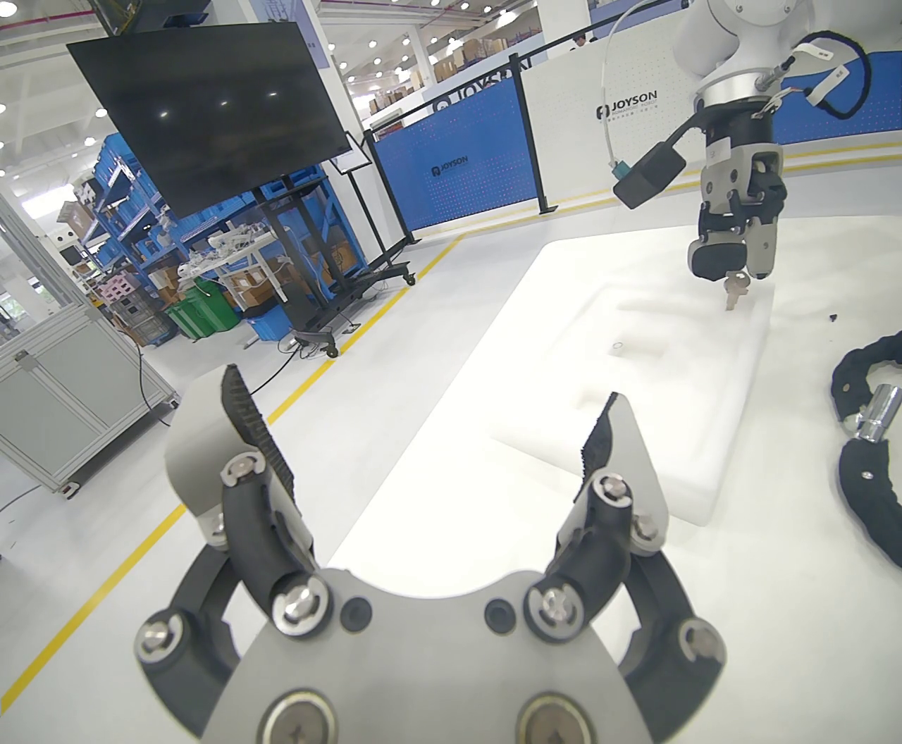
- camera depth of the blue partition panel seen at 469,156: 2988 millimetres
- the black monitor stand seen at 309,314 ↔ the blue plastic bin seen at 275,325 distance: 649 millimetres
